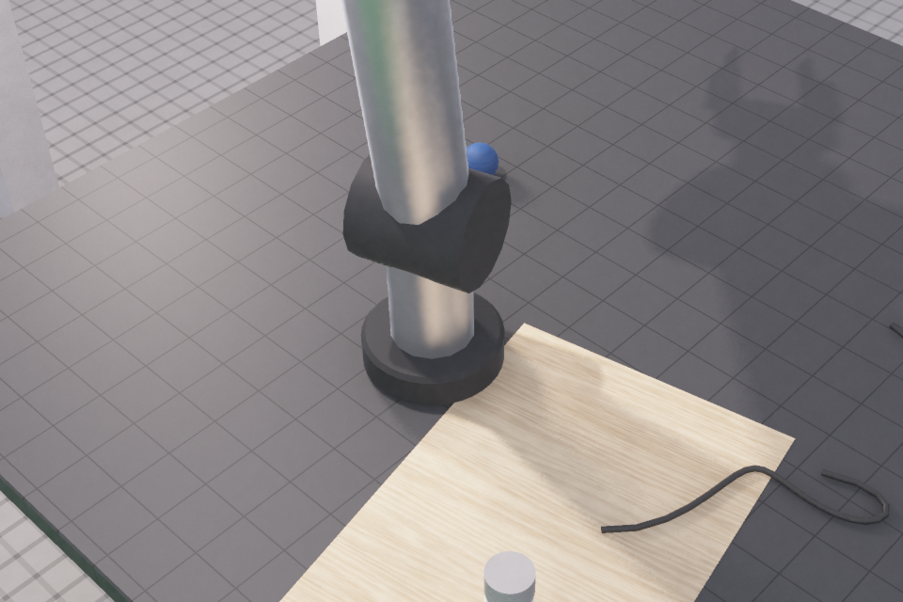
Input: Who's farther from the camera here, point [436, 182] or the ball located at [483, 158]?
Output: It's the ball located at [483, 158].
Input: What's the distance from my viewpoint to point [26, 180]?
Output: Approximately 8.5 feet.
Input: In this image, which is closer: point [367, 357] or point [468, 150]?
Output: Point [367, 357] is in front.
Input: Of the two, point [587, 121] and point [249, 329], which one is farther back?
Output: Point [587, 121] is further away.
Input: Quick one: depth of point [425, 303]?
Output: Its depth is about 3.8 feet.
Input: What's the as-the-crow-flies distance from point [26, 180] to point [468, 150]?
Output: ~4.7 feet
